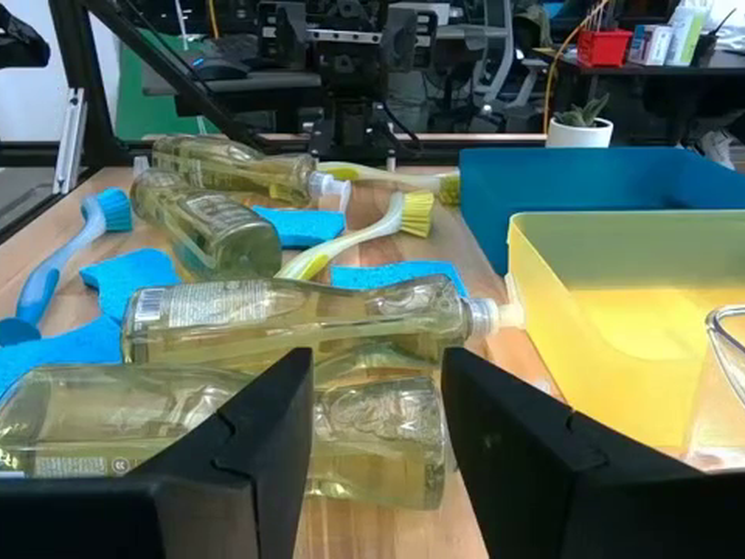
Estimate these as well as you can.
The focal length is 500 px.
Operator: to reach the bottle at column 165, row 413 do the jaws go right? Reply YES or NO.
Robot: NO
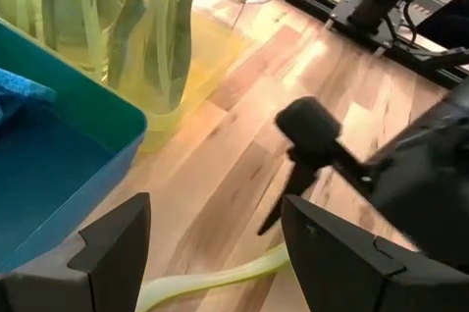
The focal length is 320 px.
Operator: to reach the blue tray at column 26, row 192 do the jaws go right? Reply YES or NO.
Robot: NO
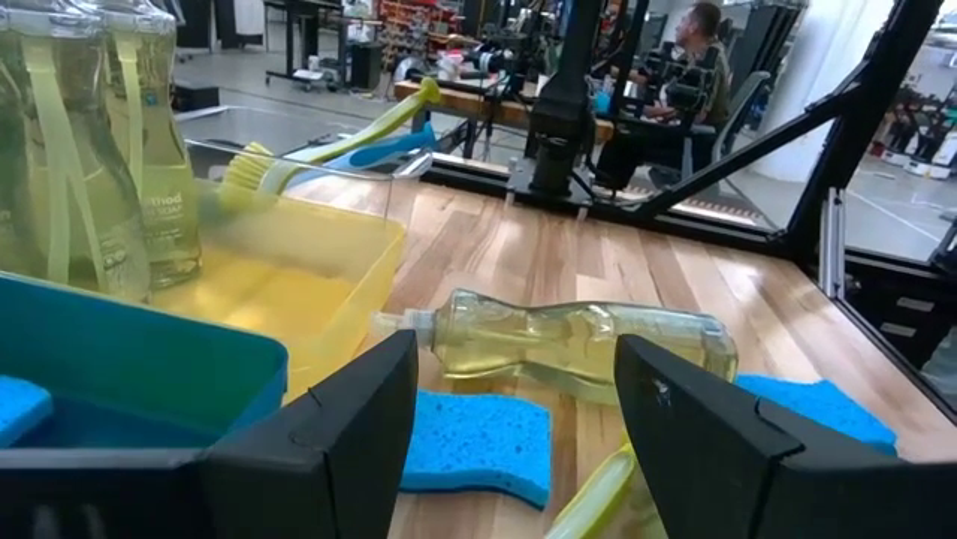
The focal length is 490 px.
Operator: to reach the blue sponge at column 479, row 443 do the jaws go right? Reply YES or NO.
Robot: NO
